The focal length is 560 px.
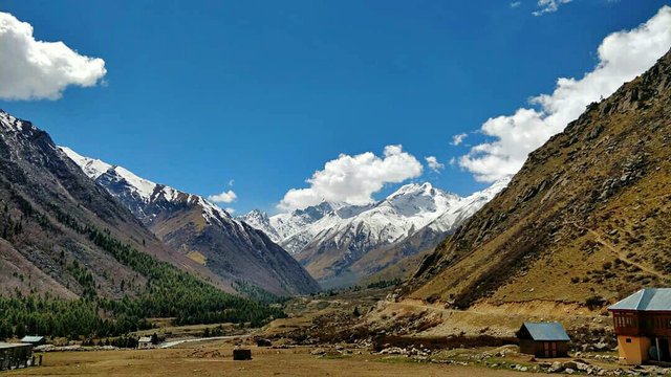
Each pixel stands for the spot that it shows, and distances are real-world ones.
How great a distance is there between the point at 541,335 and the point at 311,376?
101 ft

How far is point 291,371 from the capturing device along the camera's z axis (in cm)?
7125

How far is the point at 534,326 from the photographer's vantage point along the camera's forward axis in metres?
74.2

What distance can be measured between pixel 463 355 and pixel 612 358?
19.7 metres

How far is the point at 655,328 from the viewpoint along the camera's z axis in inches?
2463

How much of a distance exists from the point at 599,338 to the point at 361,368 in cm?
3385

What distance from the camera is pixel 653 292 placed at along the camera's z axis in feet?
217

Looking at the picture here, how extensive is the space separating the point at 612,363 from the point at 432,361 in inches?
871

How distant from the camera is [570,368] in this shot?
192 feet

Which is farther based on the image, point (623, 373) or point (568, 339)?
point (568, 339)

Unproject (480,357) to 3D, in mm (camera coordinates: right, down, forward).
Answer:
(19480, 22714, 74750)

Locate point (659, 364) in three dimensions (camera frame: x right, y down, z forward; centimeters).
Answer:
(3543, 1929, 6084)

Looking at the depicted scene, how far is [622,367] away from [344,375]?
99.1ft

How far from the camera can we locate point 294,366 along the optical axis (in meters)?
78.9

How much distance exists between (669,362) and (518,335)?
1944 cm

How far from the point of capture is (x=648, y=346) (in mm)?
62938

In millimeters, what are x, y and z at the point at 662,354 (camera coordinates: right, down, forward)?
(36613, 18630, 62469)

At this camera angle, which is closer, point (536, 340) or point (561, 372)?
point (561, 372)

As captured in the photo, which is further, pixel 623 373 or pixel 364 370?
pixel 364 370

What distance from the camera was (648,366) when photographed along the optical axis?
199ft

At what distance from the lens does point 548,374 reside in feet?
188
